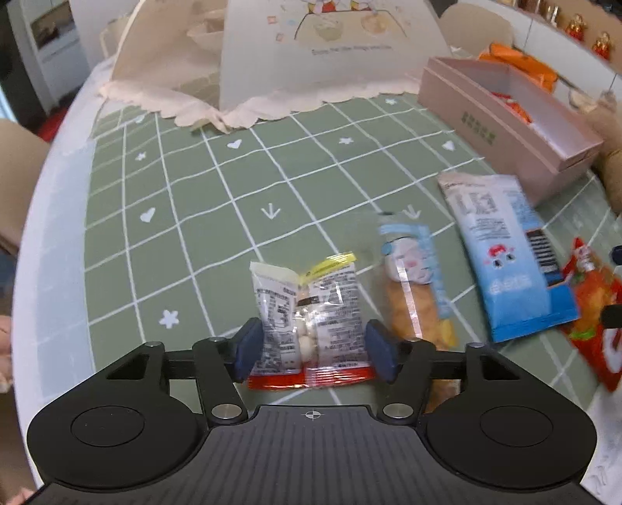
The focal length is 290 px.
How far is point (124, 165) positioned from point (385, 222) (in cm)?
27.3

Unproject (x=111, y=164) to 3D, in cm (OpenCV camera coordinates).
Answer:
(-22.6, -10.4, 25.9)

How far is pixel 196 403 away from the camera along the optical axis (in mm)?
141

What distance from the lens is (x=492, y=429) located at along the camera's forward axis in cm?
4.7

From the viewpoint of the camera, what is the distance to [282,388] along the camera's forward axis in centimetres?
14.4

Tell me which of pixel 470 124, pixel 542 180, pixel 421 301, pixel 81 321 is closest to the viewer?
pixel 421 301

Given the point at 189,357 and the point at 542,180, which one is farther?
the point at 542,180

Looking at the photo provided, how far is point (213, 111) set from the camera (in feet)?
0.939

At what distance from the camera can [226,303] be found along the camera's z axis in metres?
0.177

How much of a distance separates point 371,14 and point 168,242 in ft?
1.226

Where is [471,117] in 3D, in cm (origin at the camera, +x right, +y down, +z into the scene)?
(17.0, -14.9, 24.9)

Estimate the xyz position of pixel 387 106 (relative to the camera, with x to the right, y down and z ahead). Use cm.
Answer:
(8.9, -17.8, 30.2)

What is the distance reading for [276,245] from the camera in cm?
19.9

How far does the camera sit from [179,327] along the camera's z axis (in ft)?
0.548

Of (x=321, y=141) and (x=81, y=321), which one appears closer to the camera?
(x=81, y=321)

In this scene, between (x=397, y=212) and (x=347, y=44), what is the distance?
24.5 cm

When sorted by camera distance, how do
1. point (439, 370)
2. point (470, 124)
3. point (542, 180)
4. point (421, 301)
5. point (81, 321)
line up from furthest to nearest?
point (470, 124) > point (542, 180) > point (81, 321) > point (421, 301) > point (439, 370)

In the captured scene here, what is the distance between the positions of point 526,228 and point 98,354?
1.086ft

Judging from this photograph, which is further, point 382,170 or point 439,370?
point 382,170

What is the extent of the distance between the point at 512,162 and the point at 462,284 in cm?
15.3

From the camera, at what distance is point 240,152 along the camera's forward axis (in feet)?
0.834

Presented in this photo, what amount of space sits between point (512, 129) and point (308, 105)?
0.723 ft

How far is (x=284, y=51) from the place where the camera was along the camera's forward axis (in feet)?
0.903
